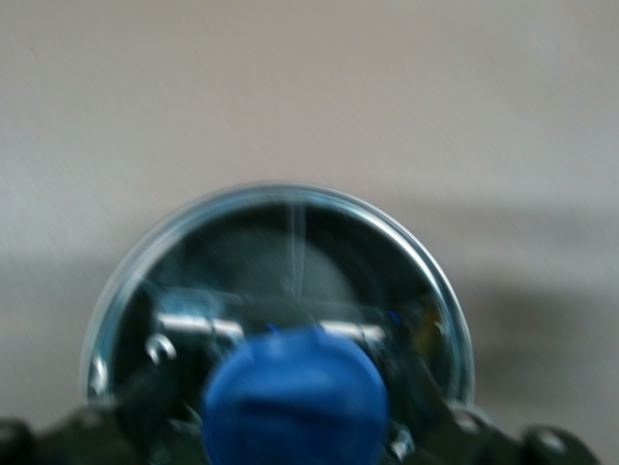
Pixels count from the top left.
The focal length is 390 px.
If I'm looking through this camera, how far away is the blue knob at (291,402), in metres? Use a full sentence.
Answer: From the viewpoint of this photo, the blue knob at (291,402) is 0.124 m away.
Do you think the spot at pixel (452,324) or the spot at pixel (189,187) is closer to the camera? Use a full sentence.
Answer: The nearer to the camera, of the spot at pixel (452,324) and the spot at pixel (189,187), is the spot at pixel (452,324).
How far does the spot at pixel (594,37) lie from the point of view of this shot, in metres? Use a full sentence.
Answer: Seen from the camera, the spot at pixel (594,37) lies at a depth of 0.298 m.
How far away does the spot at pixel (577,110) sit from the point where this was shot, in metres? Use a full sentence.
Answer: The spot at pixel (577,110) is at a depth of 0.293 m.
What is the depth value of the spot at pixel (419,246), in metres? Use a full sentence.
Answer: From where the picture was taken, the spot at pixel (419,246) is about 0.187 m away.
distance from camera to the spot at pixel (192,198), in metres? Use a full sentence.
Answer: The scene depth at the spot at pixel (192,198) is 0.260 m.
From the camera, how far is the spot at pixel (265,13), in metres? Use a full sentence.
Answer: The photo places the spot at pixel (265,13) at a depth of 0.274 m.
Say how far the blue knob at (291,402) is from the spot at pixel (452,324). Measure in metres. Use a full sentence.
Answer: The direct distance between the blue knob at (291,402) and the spot at pixel (452,324) works out to 0.095 m.
